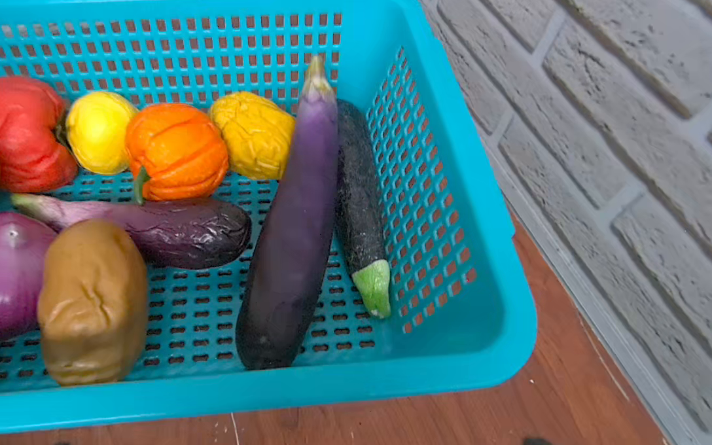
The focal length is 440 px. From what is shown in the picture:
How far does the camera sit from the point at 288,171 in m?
0.275

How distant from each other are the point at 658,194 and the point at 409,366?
21.8 cm

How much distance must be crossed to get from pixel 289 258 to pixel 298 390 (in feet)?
0.311

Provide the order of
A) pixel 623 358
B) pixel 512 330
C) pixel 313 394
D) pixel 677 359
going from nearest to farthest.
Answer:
pixel 313 394 → pixel 512 330 → pixel 677 359 → pixel 623 358

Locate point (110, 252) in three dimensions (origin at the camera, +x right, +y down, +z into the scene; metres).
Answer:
(-0.135, 0.015, 0.226)

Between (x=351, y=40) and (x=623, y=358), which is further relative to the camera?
(x=623, y=358)

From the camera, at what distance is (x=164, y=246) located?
0.258 metres

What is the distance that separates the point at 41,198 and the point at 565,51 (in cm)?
37.4

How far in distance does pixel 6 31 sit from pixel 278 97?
0.630ft

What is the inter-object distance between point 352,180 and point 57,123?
0.210m

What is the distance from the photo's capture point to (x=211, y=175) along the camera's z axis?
11.11 inches

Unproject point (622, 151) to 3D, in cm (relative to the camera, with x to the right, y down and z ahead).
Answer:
(17.1, -4.4, 31.6)

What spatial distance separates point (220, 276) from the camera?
0.960ft

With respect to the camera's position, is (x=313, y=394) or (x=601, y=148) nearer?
(x=313, y=394)

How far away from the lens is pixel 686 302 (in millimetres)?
308

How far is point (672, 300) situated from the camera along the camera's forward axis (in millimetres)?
316

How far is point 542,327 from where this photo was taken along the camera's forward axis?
1.060 ft

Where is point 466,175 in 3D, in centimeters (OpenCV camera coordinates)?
(5.4, -2.3, 23.5)

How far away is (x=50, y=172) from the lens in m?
0.275

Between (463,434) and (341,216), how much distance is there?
0.144 metres

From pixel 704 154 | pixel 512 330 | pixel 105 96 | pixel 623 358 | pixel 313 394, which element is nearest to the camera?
pixel 313 394

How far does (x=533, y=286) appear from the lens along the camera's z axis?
33.8 centimetres
